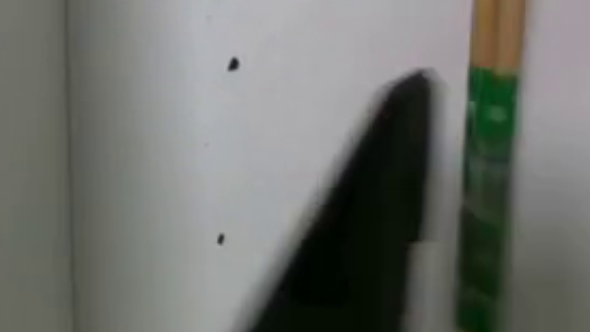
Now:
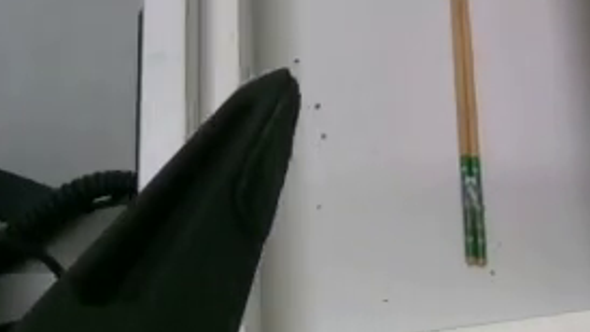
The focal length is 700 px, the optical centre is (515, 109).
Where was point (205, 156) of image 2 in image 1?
on the gripper
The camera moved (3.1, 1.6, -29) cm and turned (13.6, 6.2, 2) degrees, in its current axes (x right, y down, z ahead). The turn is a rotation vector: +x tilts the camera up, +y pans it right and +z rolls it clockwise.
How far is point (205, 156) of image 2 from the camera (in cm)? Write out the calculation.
Same point in image 1: it moves with the camera, so can't triangulate
Depth by eye ≈ 9.4 cm
